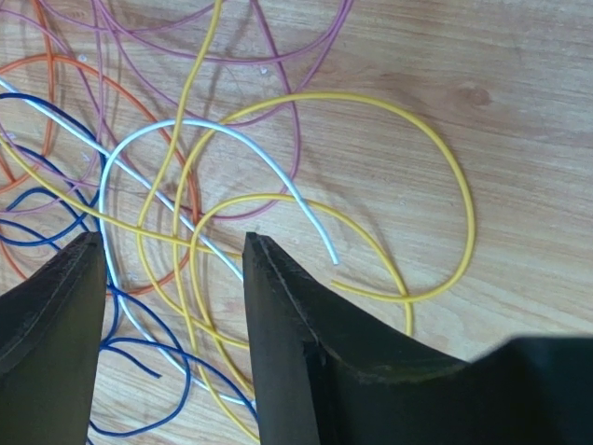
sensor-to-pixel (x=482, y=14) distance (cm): 17.7
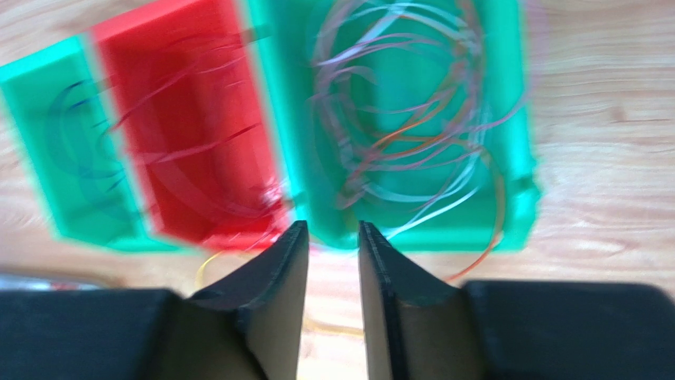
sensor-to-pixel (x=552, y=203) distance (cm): 21.5
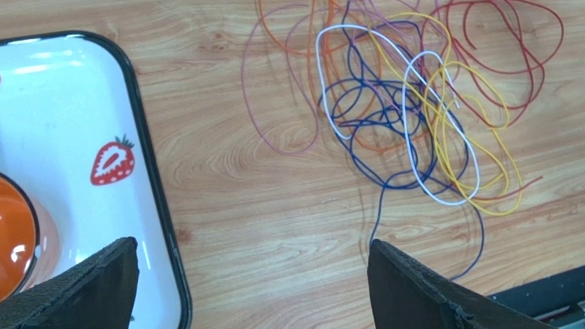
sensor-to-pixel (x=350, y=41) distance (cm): 45.6
